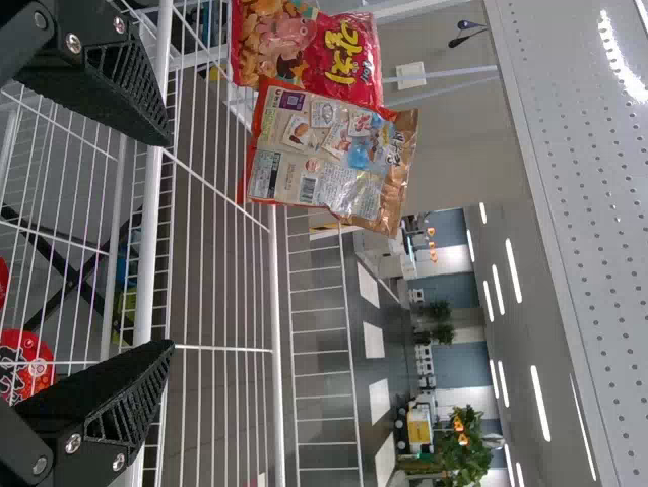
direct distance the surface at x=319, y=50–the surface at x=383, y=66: 139.3 cm
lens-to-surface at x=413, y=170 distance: 179.6 cm
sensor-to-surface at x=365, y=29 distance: 56.4 cm
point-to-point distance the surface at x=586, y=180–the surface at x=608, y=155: 4.2 cm
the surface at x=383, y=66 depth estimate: 178.6 cm
